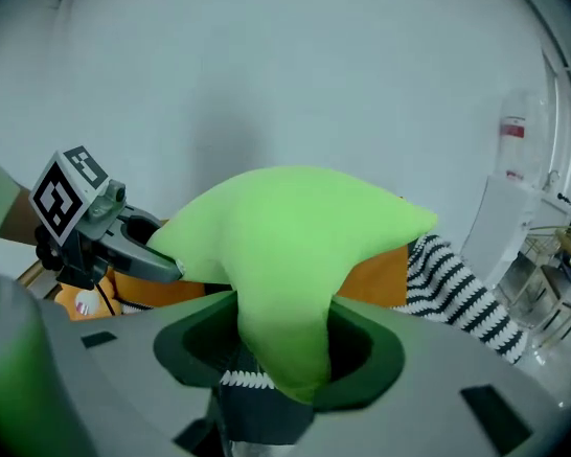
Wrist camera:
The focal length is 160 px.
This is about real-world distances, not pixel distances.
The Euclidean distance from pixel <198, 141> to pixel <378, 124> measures 624 mm.
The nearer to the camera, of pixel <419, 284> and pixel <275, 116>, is pixel <275, 116>.
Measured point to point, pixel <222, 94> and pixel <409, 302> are 966 mm apart.
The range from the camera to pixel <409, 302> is 463 mm.
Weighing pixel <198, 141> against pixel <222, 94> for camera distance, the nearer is pixel <222, 94>.
